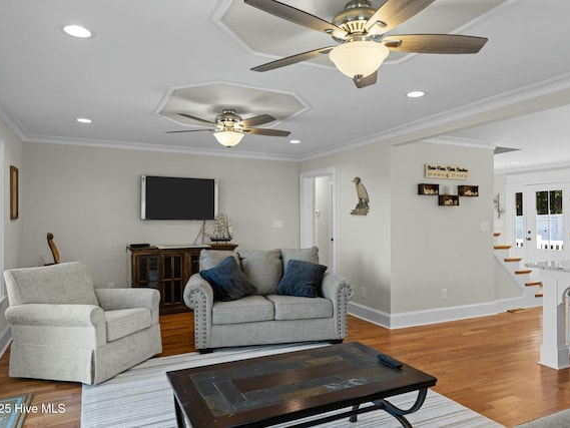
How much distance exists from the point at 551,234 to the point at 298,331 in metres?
6.37

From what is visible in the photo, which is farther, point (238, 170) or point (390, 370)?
point (238, 170)

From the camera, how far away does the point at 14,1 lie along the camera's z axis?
2029 mm

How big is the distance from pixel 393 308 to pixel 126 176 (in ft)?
12.9

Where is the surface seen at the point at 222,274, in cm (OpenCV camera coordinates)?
(-63, 61, 425)

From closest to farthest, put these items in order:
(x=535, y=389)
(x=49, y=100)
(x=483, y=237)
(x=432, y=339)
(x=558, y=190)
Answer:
(x=535, y=389) → (x=49, y=100) → (x=432, y=339) → (x=483, y=237) → (x=558, y=190)

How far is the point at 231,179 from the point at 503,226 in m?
6.10

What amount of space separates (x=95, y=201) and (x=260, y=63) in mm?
3776

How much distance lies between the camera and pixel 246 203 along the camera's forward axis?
6512 mm

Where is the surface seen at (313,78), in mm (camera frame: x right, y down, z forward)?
(210, -1007, 3088)

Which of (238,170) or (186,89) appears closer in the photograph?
(186,89)

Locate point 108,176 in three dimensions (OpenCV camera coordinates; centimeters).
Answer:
(-238, -50, 566)

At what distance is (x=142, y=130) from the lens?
4919 millimetres

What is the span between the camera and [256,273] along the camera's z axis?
4.61 metres

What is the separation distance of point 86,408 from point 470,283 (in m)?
4.58

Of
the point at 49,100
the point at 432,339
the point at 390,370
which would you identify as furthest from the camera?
the point at 432,339

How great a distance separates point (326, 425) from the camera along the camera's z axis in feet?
8.53

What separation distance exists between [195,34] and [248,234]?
436cm

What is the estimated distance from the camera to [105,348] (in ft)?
10.5

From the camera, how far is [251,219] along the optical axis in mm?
6541

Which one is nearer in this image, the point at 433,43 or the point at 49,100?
the point at 433,43

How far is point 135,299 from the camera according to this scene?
384 cm

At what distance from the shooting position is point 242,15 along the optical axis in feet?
7.10
